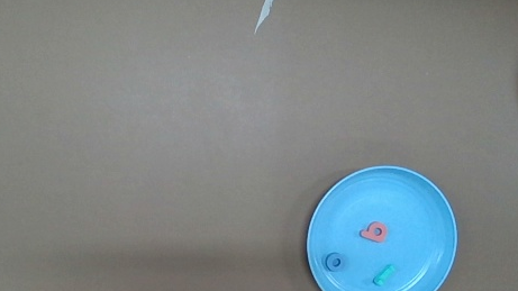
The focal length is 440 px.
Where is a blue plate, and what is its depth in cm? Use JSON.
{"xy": [406, 258], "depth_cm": 58.2}
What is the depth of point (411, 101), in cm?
56.6
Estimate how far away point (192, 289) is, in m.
0.577
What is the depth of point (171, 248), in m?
0.570
